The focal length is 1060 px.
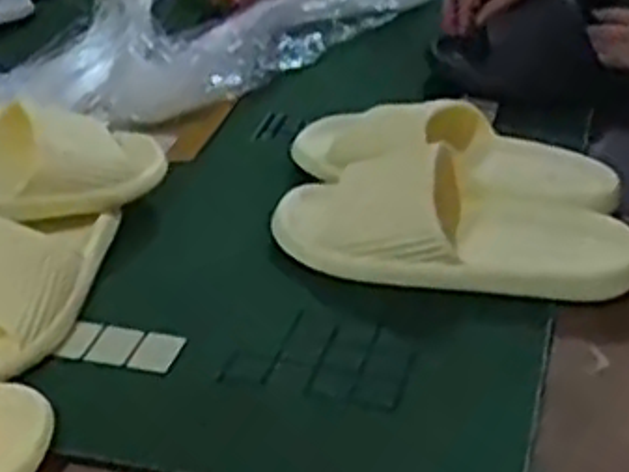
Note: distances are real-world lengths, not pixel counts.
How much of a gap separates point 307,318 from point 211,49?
0.456 meters

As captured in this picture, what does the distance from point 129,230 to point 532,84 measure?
1.571 feet

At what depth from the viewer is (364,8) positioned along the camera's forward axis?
3.795ft

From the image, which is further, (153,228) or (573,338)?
(153,228)

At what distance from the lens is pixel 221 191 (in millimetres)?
884

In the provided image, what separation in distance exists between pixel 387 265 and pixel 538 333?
0.383ft

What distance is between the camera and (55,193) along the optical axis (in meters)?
0.798

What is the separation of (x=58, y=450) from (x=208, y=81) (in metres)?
0.480

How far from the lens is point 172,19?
3.959 feet

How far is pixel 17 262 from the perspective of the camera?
0.707m

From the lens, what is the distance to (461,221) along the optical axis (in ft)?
2.612

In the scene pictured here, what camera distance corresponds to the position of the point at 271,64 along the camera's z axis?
1083 millimetres

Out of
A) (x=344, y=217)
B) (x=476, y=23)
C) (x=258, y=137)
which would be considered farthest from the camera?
(x=476, y=23)

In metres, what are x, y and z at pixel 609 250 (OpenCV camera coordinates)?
(0.204, 0.011, 0.735)

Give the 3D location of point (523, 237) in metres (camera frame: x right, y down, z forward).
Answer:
(0.154, 0.002, 0.784)

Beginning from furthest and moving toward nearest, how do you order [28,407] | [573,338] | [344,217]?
[344,217]
[573,338]
[28,407]

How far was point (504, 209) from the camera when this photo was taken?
2.672 ft

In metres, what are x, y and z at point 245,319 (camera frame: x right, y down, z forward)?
(-0.047, 0.058, 0.728)

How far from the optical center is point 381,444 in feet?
2.174

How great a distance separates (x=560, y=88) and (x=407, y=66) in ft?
0.522

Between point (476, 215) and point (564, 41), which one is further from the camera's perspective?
point (564, 41)

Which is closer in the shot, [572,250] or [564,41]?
[572,250]

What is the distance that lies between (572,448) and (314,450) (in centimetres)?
16.1
